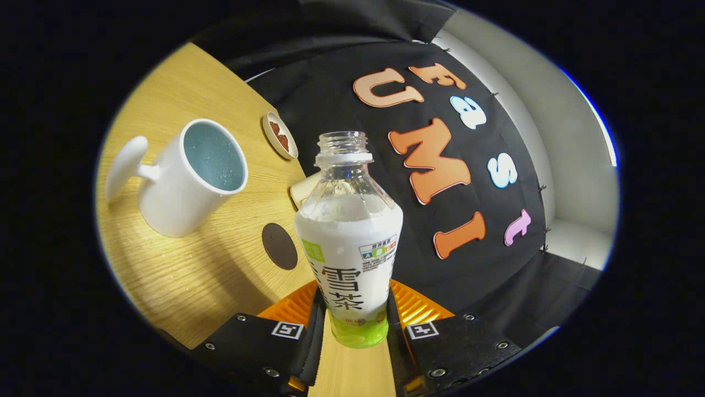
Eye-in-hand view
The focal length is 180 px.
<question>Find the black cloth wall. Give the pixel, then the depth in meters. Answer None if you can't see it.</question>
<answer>[440, 220], 0.69 metres</answer>
